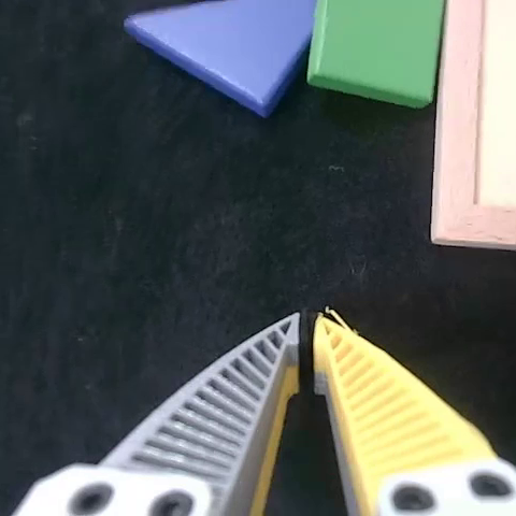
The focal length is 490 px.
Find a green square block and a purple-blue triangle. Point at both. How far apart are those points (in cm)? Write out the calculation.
Green square block: pixel (375, 47), depth ≈ 13.5 cm
Purple-blue triangle: pixel (241, 45), depth ≈ 13.5 cm
Gap in the image plane ≈ 3.7 cm
Depth gap = 13.5 - 13.5 = 0.0 cm
Distance = √(gap in the image plane² + depth gap²) = √(3.7² + 0.0²) = 3.7 cm
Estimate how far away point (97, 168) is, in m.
0.140
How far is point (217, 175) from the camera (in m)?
0.139
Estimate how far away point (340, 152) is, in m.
0.139
